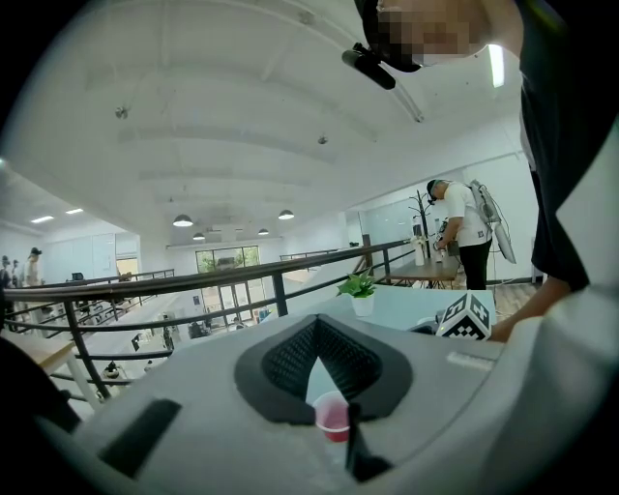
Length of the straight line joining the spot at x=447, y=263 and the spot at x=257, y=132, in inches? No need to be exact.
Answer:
158 inches.
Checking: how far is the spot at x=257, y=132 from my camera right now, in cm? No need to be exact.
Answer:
266 centimetres.
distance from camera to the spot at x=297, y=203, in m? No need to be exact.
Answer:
6.43 metres.
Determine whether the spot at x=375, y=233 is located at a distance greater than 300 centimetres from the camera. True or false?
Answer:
True.
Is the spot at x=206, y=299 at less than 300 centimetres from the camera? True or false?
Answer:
False.
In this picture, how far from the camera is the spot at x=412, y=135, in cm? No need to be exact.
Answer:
239 centimetres.
